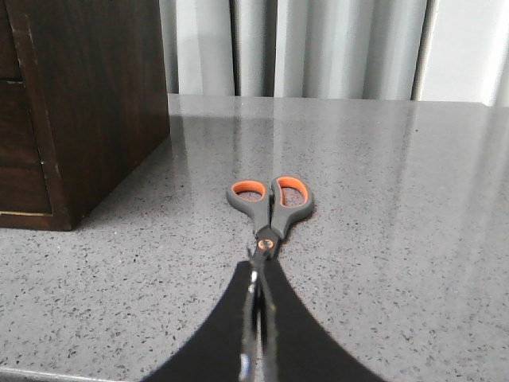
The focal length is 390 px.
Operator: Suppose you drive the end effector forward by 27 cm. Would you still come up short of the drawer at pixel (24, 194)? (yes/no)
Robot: No.
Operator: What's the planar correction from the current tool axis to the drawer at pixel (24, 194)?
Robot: 17.2 cm to the left; 4.0 cm down.
